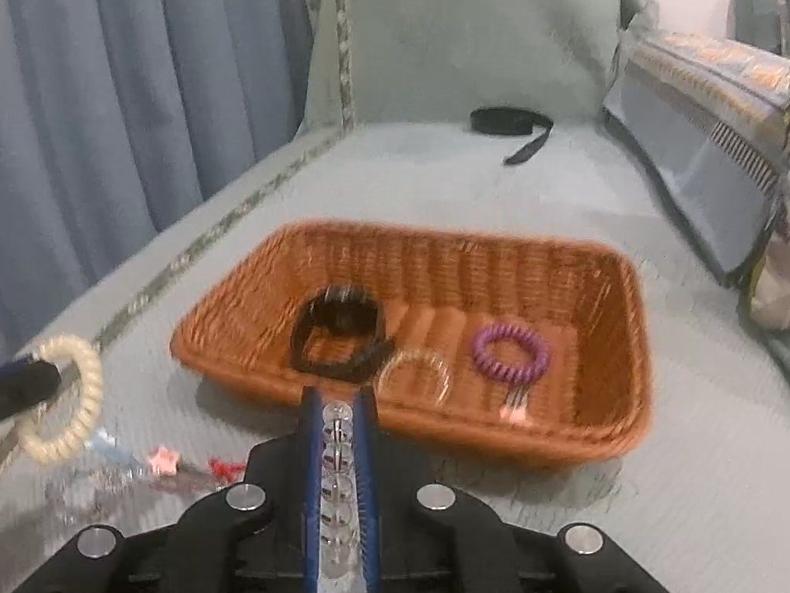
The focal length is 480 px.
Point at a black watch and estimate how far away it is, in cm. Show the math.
Location: (347, 311)
Endpoints: (296, 322), (394, 344)
Size in pixels = √((394 - 296)² + (344 - 322)²) = 100 px
Physical size ≈ 7.0 cm
Distance = focal length · physical size / size in pixels = 480 · 7.0 / 100 = 33.6 cm
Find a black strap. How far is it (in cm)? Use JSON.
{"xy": [506, 121], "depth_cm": 93.3}
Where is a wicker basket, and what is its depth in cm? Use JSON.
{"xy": [438, 283], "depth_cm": 38.0}
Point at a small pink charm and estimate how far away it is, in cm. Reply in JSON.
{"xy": [166, 458], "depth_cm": 28.1}
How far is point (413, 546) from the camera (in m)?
0.071
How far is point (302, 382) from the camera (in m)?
0.254
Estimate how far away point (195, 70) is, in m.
0.815
